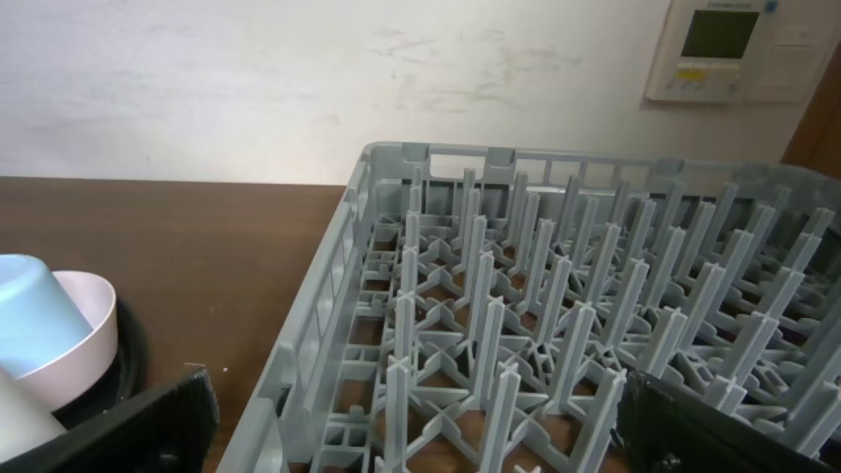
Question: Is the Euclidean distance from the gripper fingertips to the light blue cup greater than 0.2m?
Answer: yes

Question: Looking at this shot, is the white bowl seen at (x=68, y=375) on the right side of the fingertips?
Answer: no

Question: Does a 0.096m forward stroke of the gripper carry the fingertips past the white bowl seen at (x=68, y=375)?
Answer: no

